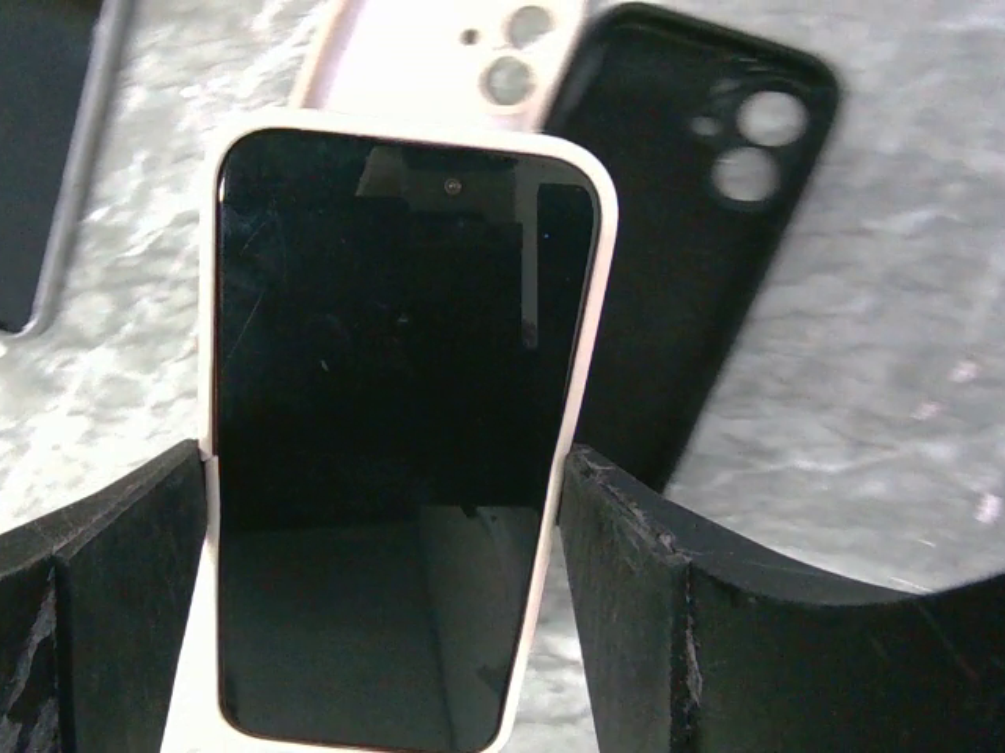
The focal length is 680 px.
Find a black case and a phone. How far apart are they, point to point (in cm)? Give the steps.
Black case: pixel (665, 69), depth ≈ 20.2 cm
Phone: pixel (387, 407), depth ≈ 13.2 cm
Offset in the image plane ≈ 12.6 cm
Depth offset = 20.2 − 13.2 = 7.0 cm
Straight-line distance = √(offset in the image plane² + depth offset²) = √(12.6² + 7.0²) = 14.4 cm
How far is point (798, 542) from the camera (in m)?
0.20
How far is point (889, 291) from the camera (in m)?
0.20
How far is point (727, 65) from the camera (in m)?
0.20
